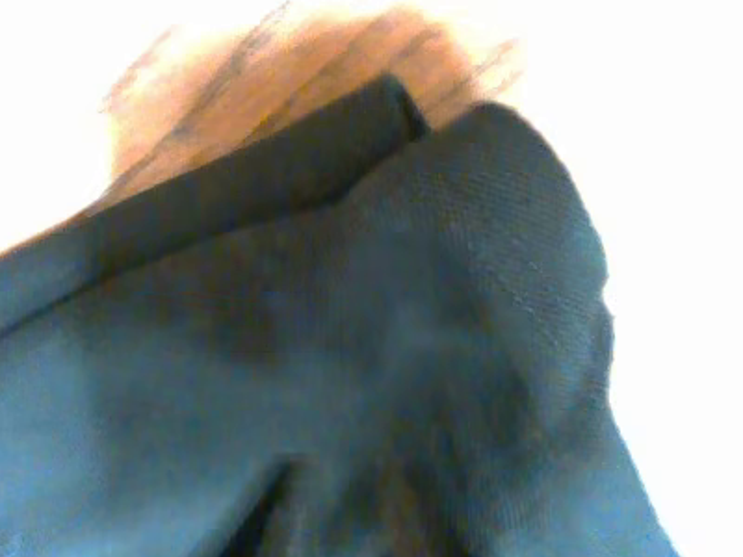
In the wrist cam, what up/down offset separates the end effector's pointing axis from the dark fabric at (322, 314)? 1.4 cm up
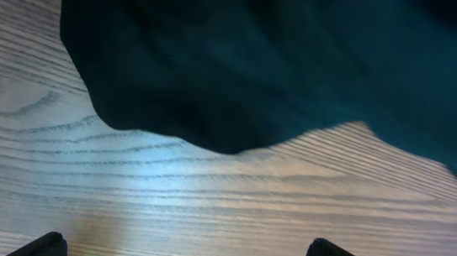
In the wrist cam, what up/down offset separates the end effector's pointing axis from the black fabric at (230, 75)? 4.3 cm up
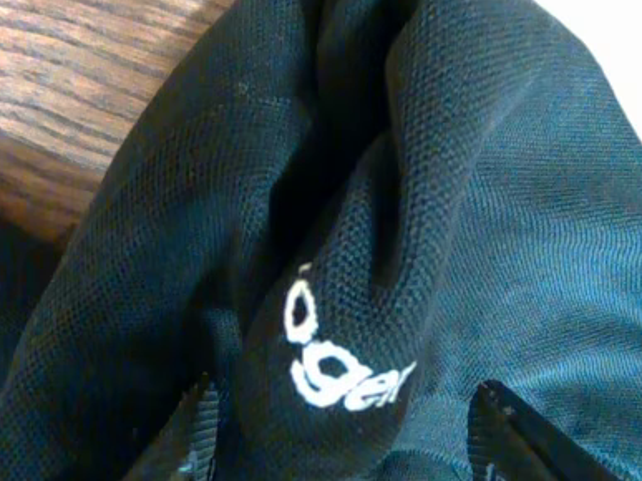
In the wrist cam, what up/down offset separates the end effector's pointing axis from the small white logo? 2.2 cm up
